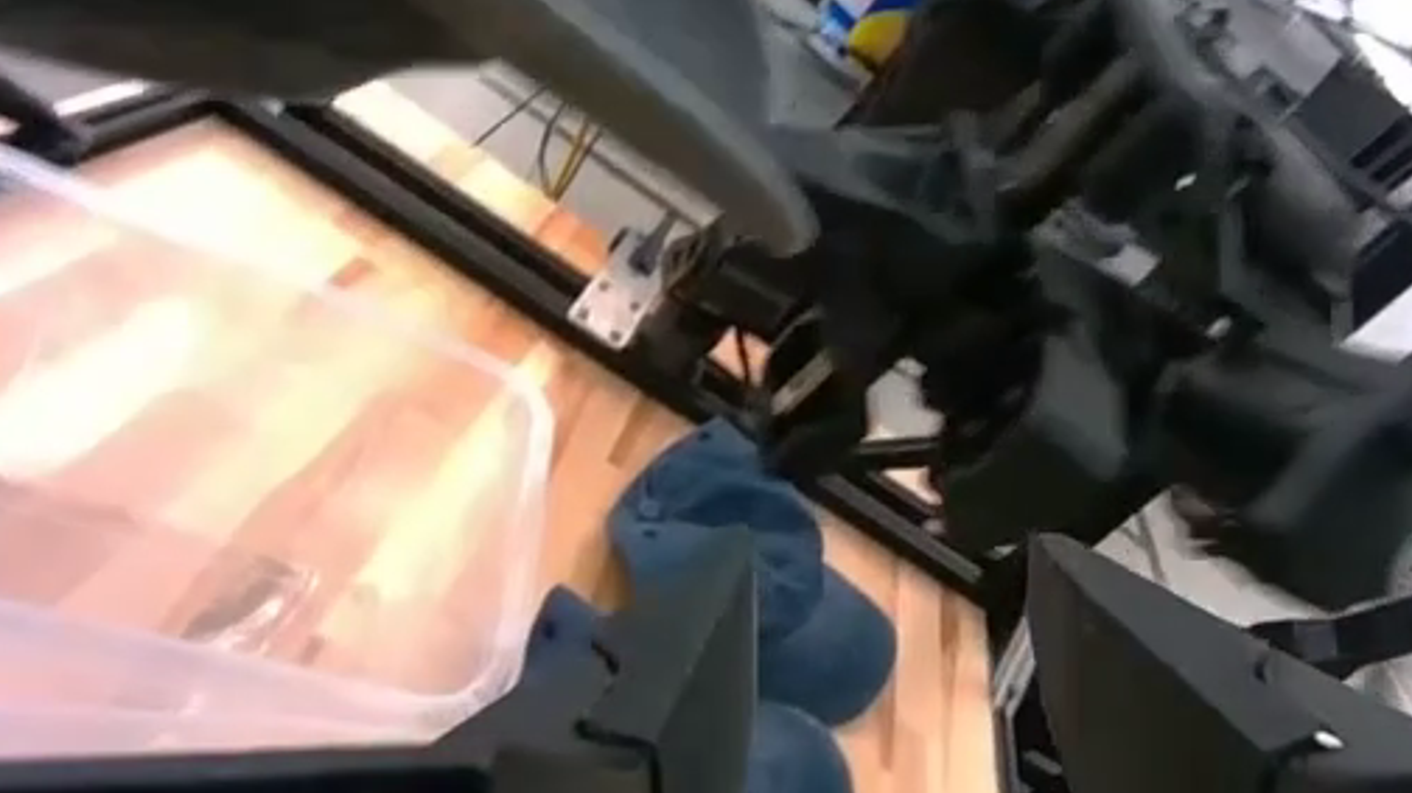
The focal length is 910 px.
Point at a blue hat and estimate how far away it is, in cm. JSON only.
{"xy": [707, 488], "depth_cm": 61.8}
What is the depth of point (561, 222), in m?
0.798
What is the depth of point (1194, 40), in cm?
23.8
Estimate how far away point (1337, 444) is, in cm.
24.5
